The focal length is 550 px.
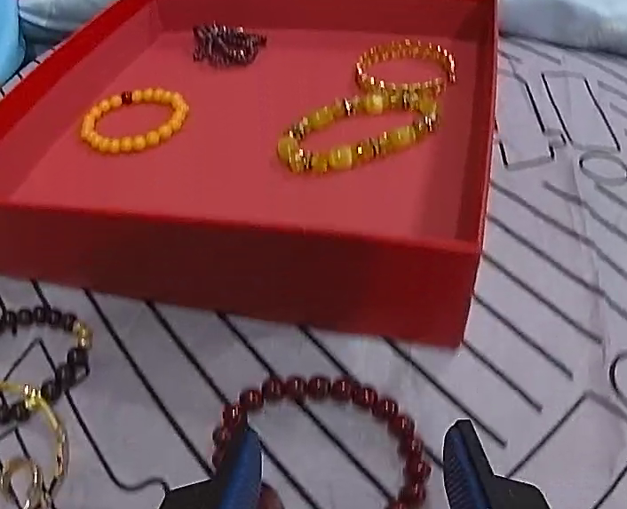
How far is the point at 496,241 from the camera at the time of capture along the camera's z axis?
0.215 m

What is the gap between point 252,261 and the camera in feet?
0.564

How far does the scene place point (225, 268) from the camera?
0.179 meters

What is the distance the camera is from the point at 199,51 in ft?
1.147

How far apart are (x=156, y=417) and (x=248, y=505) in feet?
0.283

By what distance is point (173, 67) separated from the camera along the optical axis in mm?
344

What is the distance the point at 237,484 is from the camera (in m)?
0.097

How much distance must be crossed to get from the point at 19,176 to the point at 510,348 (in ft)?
0.857

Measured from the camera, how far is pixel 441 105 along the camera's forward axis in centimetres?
28.2

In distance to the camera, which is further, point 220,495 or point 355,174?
point 355,174

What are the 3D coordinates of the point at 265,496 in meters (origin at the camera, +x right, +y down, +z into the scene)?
(-0.015, 0.070, 0.150)

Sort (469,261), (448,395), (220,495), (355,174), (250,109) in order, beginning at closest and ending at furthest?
(220,495)
(469,261)
(448,395)
(355,174)
(250,109)

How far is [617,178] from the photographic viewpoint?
234 millimetres

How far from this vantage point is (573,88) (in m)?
0.290

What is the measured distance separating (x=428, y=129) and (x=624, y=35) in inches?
6.85

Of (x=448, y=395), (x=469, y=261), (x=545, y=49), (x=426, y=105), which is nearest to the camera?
(x=469, y=261)

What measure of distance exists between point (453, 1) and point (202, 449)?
293mm

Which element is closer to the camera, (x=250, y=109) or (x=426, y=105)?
(x=426, y=105)

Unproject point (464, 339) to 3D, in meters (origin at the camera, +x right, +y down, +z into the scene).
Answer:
(0.052, 0.029, 0.184)

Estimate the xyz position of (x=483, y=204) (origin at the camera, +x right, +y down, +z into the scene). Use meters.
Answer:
(0.049, -0.015, 0.155)

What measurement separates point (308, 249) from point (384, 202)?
0.082 meters

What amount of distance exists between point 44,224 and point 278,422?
11.1cm

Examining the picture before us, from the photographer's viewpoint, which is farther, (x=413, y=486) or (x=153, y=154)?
(x=153, y=154)
